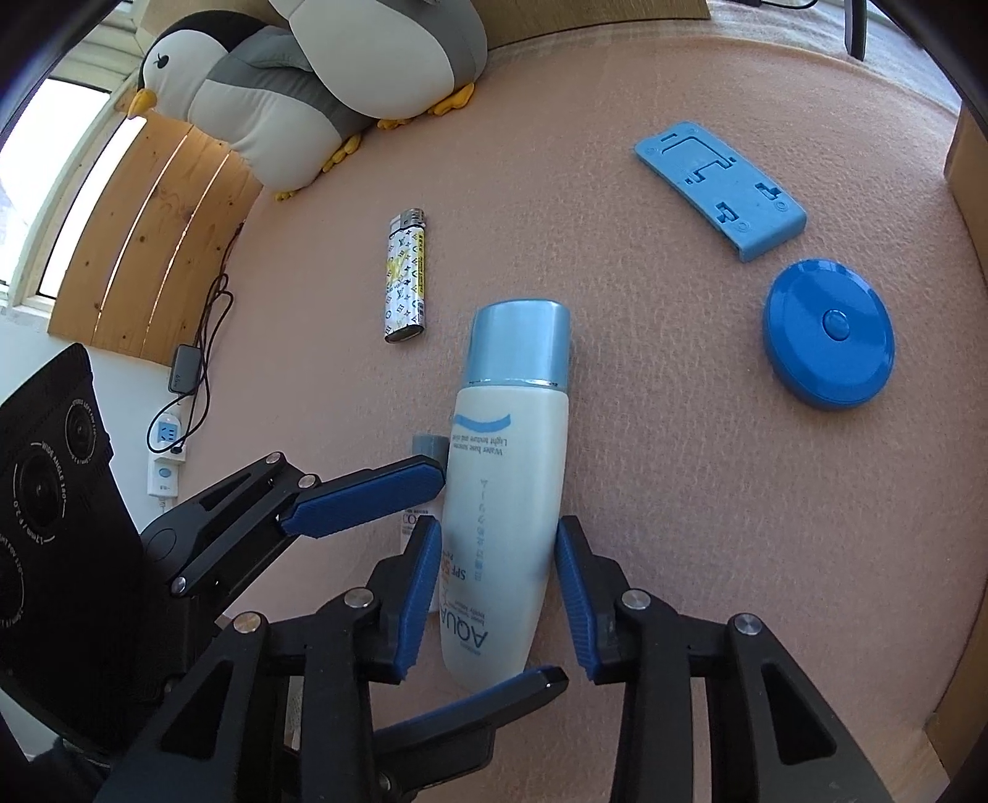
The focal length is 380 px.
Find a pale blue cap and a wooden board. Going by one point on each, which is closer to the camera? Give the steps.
Pale blue cap: at (519, 341), depth: about 11.2 cm
Wooden board: at (228, 202), depth: about 40.1 cm
Compare the depths: 11.2 < 40.1
Closer to the camera: pale blue cap
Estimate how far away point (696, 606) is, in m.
0.10
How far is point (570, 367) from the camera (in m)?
0.14
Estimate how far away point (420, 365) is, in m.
0.18
